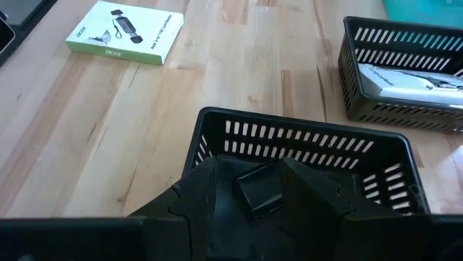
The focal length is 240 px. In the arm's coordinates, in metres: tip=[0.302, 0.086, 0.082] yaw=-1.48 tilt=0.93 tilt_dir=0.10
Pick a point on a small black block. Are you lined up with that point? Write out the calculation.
Small black block: at (258, 193)
Where the gripper would land if lowered straight down: (248, 211)
Offset right in the picture ≈ 0.007 m
Offset up in the picture ≈ 0.011 m
Picture right, in the arm's axes = (cos(yaw), sin(yaw)) = (cos(-1.48), sin(-1.48)) = (0.091, -0.996)
Picture up, in the arm's axes = (-sin(yaw), cos(yaw)) = (0.996, 0.091)
Move = offset right · picture right + offset up · picture up = 0.007 · (0.091, -0.996) + 0.011 · (0.996, 0.091) = (0.012, -0.006) m
Target = tip + move = (0.302, 0.086) + (0.012, -0.006) = (0.314, 0.080) m
Length of the move = √(0.012² + (-0.006)²) = 0.013 m
Lined up (within 0.02 m)? 0.013 < 0.02, so yes
